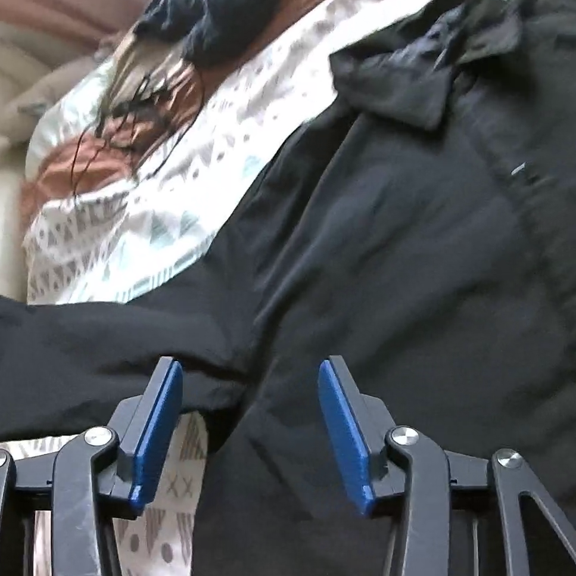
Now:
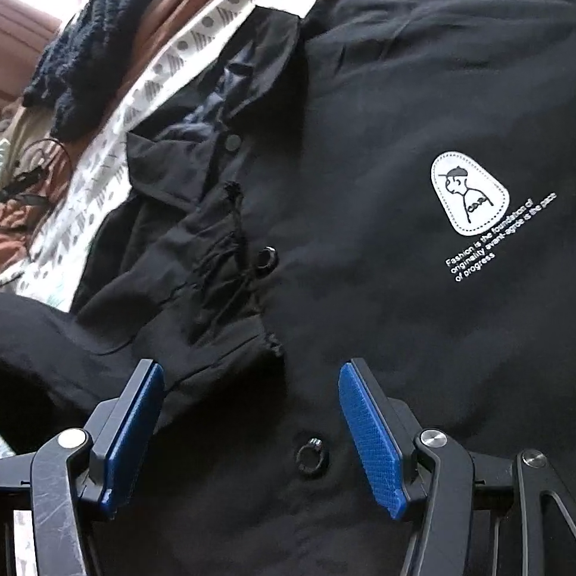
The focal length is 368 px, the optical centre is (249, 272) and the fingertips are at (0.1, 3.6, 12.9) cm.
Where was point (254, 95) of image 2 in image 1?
[483, 49]
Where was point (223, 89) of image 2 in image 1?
[439, 37]
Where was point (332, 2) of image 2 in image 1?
out of view
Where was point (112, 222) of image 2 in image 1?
[315, 129]
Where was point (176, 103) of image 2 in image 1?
[377, 40]
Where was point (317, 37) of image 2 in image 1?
[531, 20]
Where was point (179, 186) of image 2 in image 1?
[408, 107]
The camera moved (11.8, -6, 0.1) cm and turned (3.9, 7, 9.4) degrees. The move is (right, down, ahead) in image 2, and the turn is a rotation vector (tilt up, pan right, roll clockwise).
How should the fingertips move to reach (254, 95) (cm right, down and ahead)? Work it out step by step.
Match in image 1: (483, 49)
Lens distortion: too large to triangulate
Depth ≈ 21.5 cm
Right of the camera ≈ 0.3 cm
Down from the camera ≈ -11.3 cm
From the fingertips = (right, down, depth) - fingertips = (0.3, -11.3, 21.5) - (0.1, 3.6, 12.9) = (0.2, -14.9, 8.6) cm
Between the fingers? no
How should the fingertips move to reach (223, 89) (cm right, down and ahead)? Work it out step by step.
Match in image 1: (439, 37)
Lens distortion: too large to triangulate
Depth ≈ 26.7 cm
Right of the camera ≈ -2.1 cm
Down from the camera ≈ -14.6 cm
From the fingertips = (right, down, depth) - fingertips = (-2.1, -14.6, 26.7) - (0.1, 3.6, 12.9) = (-2.2, -18.2, 13.8) cm
Between the fingers? no
